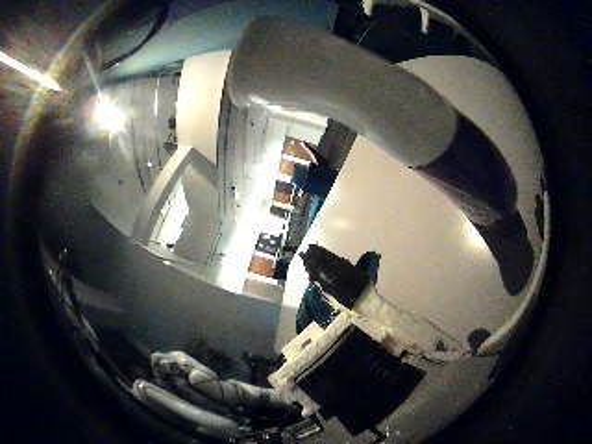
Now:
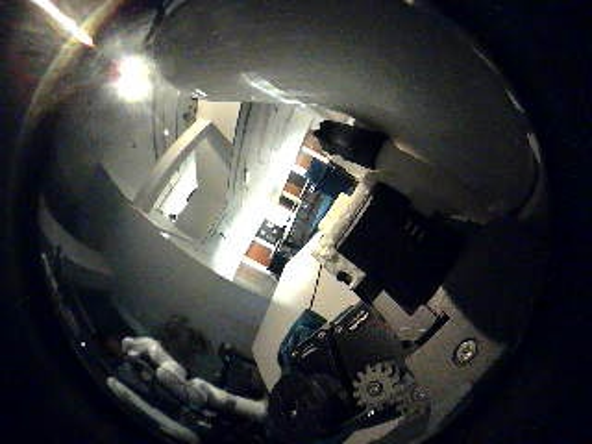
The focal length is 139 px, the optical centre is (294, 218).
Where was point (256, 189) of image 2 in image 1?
[246, 204]
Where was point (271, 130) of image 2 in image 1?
[250, 144]
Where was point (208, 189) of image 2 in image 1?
[199, 213]
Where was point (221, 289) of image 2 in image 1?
[231, 305]
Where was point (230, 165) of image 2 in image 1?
[217, 186]
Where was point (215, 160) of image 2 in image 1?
[202, 183]
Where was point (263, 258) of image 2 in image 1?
[266, 269]
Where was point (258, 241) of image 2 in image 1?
[258, 254]
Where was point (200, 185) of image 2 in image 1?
[191, 211]
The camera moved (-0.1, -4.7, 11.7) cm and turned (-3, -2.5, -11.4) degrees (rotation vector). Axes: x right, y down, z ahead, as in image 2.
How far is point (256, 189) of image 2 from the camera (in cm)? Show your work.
In image 1: (246, 204)
Lens distortion: small
With the camera's turn undone = (246, 204) rotated by (3, 2.5, 11.4) degrees = (257, 188)
Parallax in x = 257 - 256 = 1 px, too small to triangulate
Depth by eye ~ 579.0 cm
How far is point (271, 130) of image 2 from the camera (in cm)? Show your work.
In image 1: (250, 144)
Lens distortion: too large to triangulate
Depth by eye ~ 442.9 cm
